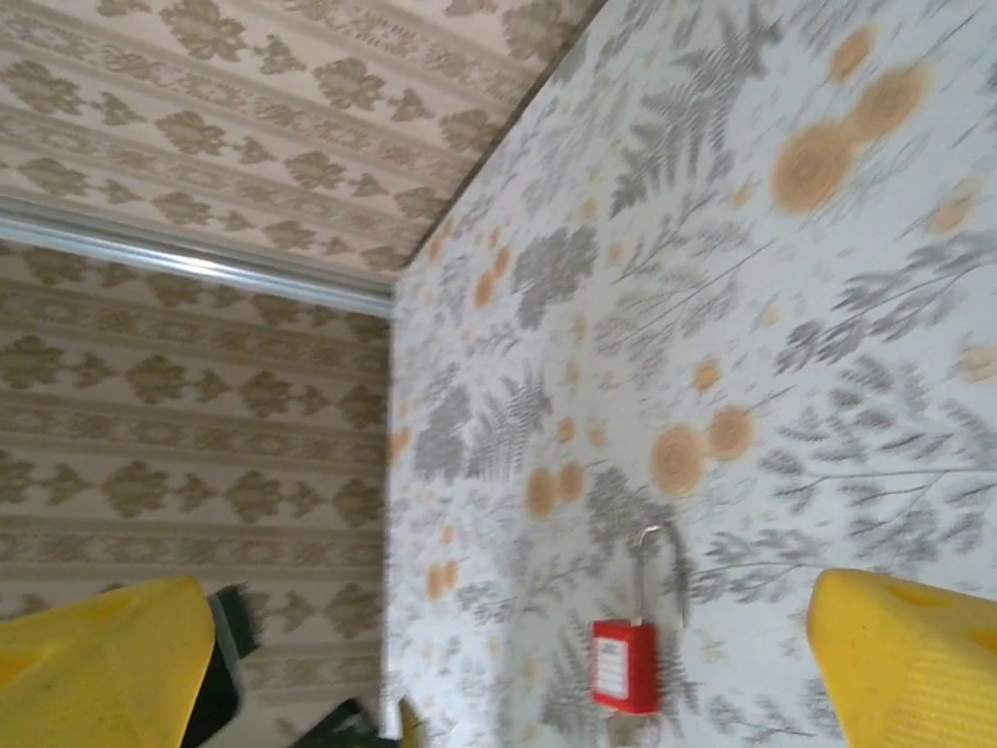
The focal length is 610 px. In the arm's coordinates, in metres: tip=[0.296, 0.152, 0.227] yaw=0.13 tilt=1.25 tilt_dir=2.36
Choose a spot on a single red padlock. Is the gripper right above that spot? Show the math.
Single red padlock: at (625, 664)
Where the gripper would land: right of the image
Offset right in the image: about -0.212 m
Offset up in the image: about -0.018 m
Image right, in the arm's axes = (cos(yaw), sin(yaw)) = (cos(0.13), sin(0.13)) = (0.992, 0.130)
Image up, in the arm's axes = (-sin(yaw), cos(yaw)) = (-0.130, 0.992)
Move = offset right * image right + offset up * image up = -0.212 * (0.992, 0.130) + (-0.018) * (-0.130, 0.992) = (-0.208, -0.045) m
Goal = tip + move = (0.296, 0.152) + (-0.208, -0.045) = (0.088, 0.107) m
Length of the move = sqrt((-0.208)^2 + (-0.045)^2) = 0.213 m
Lined up (within 0.02 m)? 0.213 >= 0.02, so no
